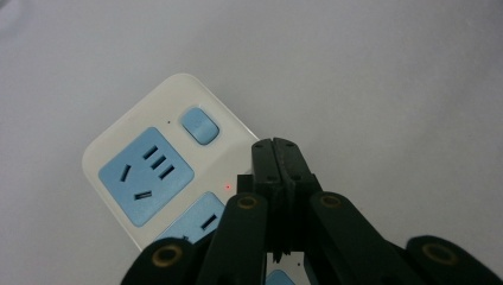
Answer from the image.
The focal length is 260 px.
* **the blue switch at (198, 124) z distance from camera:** 5 in
